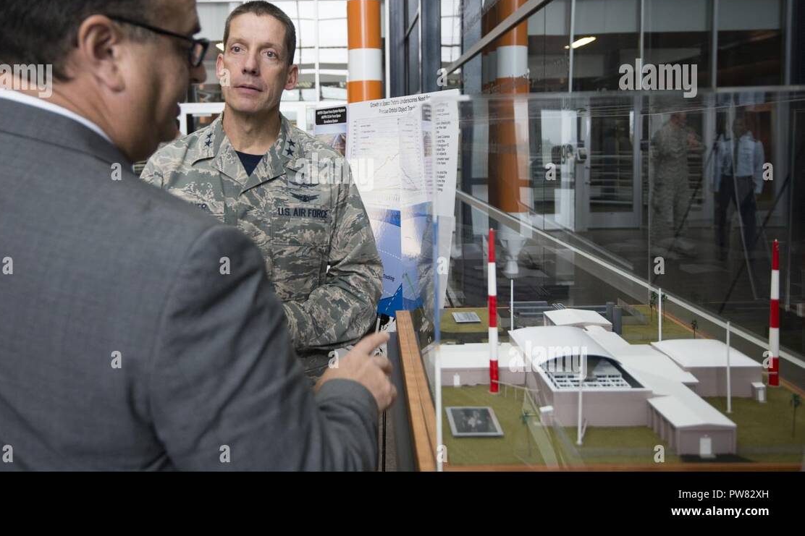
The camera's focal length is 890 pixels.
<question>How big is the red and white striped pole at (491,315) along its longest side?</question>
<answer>0.32 m.</answer>
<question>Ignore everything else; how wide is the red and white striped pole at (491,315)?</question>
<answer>0.02 m.</answer>
